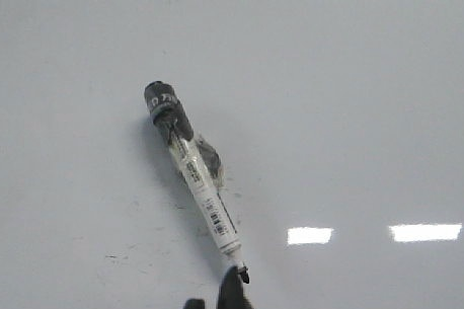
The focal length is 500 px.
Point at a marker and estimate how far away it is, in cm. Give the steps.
Position in the image: (197, 161)
Endpoints: (155, 81), (240, 245)
Size in pixels = √((240 - 155)² + (245 - 81)²) = 185 px
Actual size ≈ 11.6 cm
Depth = focal length × actual size / size in pixels = 500 × 11.6 / 185 = 31.4 cm
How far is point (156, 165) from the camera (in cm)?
33.6
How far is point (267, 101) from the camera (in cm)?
33.5
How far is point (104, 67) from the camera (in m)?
0.346
